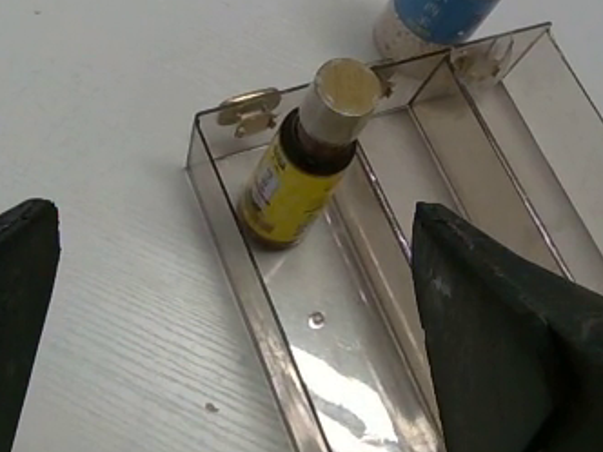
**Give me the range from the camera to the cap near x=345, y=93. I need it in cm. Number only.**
28.8

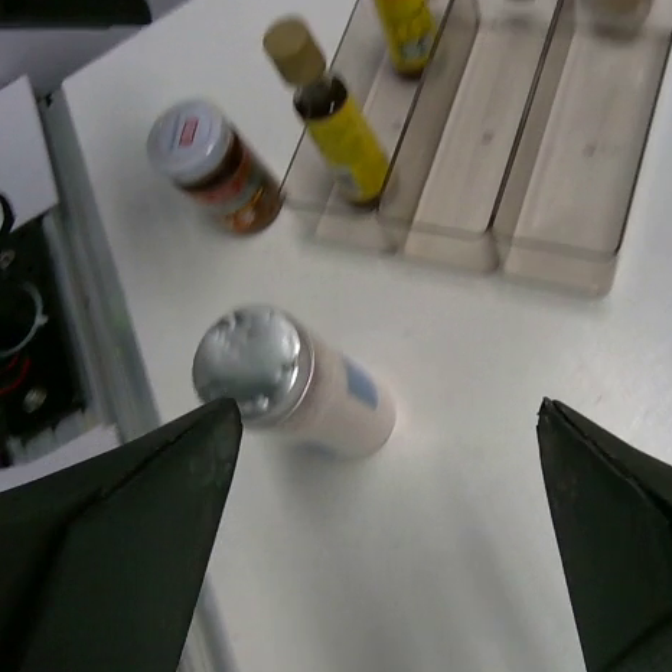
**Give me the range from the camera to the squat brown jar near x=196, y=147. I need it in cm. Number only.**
38.6

